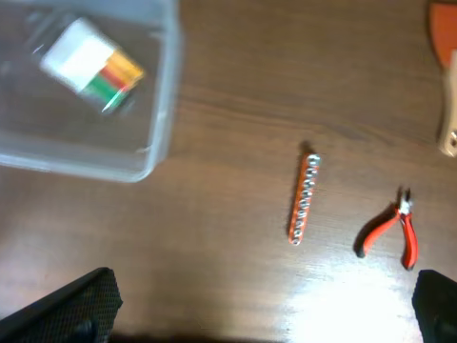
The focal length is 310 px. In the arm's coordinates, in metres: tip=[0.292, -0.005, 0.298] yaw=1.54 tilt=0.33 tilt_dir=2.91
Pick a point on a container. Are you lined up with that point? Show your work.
Container: pixel (33, 128)
Where the gripper would land: (248, 172)
Offset right in the image ~ -0.269 m
Offset up in the image ~ 0.055 m
Image right, in the arm's axes = (cos(yaw), sin(yaw)) = (cos(1.54), sin(1.54)) = (0.031, 1.000)
Image up, in the arm's axes = (-sin(yaw), cos(yaw)) = (-1.000, 0.031)
Move = offset right * image right + offset up * image up = -0.269 * (0.031, 1.000) + 0.055 * (-1.000, 0.031) = (-0.063, -0.267) m
Target = tip + move = (0.292, -0.005) + (-0.063, -0.267) = (0.229, -0.272) m
Distance to move = sqrt((-0.063)**2 + (-0.267)**2) = 0.274 m
Lined up (within 0.02 m)? 0.274 >= 0.02, so no
